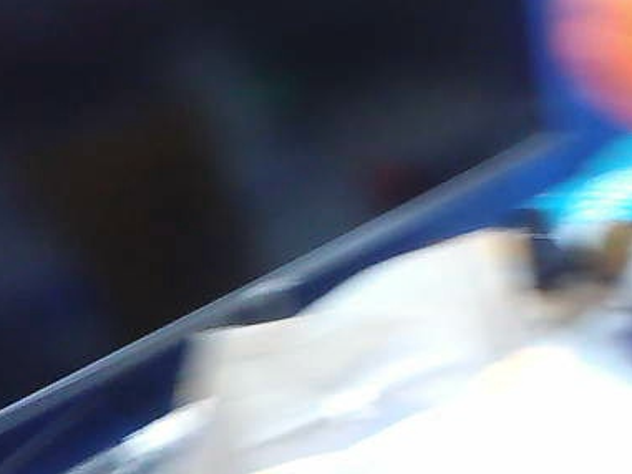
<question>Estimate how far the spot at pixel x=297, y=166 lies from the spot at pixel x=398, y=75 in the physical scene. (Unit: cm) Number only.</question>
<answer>11.0</answer>
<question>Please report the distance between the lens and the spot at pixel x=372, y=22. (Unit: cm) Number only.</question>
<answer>56.6</answer>
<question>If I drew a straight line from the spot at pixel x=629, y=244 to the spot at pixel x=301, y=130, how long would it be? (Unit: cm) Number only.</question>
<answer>34.1</answer>
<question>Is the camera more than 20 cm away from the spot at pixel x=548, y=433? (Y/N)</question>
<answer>Y</answer>
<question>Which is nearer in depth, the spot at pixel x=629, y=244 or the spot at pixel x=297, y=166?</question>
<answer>spot at pixel x=297, y=166</answer>
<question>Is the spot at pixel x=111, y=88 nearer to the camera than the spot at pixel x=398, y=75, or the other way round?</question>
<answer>spot at pixel x=111, y=88</answer>
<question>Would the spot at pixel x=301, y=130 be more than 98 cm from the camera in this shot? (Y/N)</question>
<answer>N</answer>
